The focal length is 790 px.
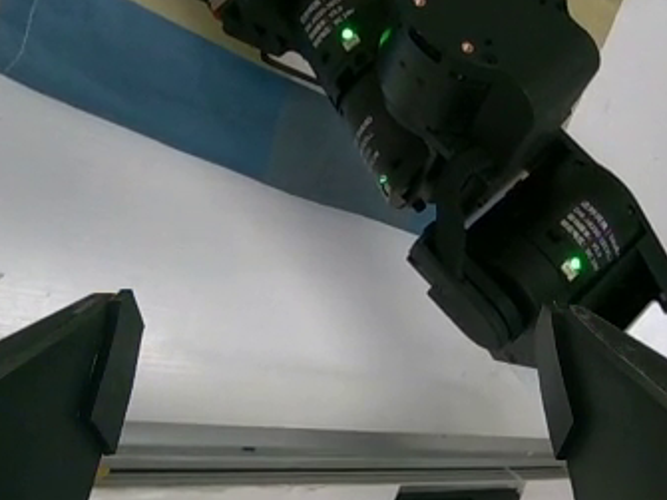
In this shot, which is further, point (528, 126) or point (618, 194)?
point (618, 194)

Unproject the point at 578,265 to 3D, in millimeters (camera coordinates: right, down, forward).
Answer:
(95, 6, 299)

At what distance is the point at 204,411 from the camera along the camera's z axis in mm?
547

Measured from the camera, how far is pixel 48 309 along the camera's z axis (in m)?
0.454

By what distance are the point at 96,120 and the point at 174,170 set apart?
0.186 ft

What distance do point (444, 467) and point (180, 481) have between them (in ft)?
0.963

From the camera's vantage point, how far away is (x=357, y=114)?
1.078 feet

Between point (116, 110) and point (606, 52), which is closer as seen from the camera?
point (116, 110)

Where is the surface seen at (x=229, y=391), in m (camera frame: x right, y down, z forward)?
(-0.072, 0.099, 0.554)

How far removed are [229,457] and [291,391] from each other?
6.5 cm

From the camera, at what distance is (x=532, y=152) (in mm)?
290

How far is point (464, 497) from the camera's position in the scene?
2.500ft

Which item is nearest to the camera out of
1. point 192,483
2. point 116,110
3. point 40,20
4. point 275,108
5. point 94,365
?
point 94,365

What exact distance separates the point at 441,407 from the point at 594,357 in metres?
0.605

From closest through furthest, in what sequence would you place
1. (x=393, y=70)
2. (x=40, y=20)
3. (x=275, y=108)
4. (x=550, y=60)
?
(x=550, y=60), (x=393, y=70), (x=40, y=20), (x=275, y=108)

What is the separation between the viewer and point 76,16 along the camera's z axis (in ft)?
1.307

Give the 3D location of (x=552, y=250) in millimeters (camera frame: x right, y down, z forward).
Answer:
(84, 0, 297)

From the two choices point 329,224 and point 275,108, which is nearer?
point 275,108

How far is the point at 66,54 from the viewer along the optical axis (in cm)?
40.1

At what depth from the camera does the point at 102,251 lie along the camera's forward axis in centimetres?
46.0

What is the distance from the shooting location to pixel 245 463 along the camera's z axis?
58.9 centimetres

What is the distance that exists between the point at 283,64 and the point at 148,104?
82 millimetres

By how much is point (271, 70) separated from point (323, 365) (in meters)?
0.234
